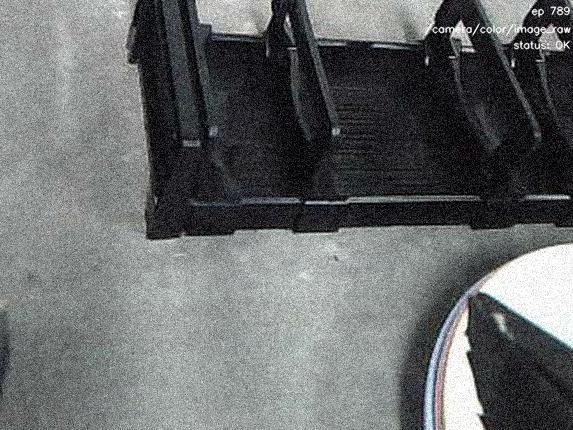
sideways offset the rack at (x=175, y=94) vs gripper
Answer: 27 mm left
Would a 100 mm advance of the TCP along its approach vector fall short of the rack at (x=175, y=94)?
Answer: Yes
